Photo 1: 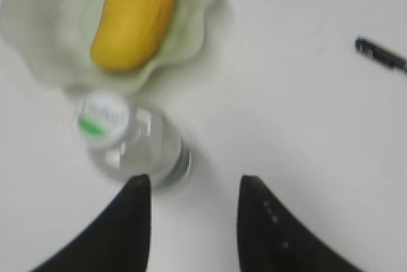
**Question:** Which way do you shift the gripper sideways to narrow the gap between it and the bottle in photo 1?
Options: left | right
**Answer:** left

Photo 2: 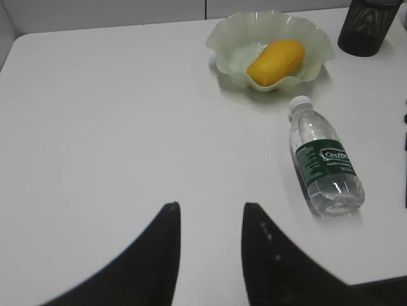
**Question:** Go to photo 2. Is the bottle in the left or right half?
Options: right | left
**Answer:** right

